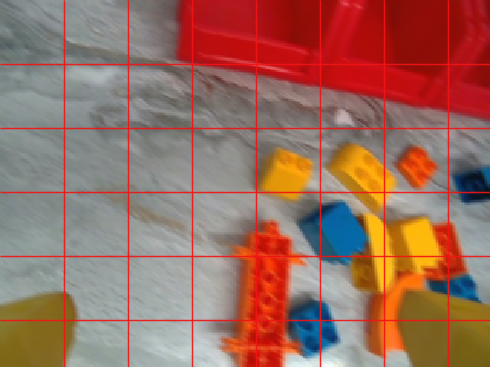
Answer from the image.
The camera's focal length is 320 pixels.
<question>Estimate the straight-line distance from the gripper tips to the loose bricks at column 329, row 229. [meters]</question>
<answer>It measures 0.174 m.</answer>
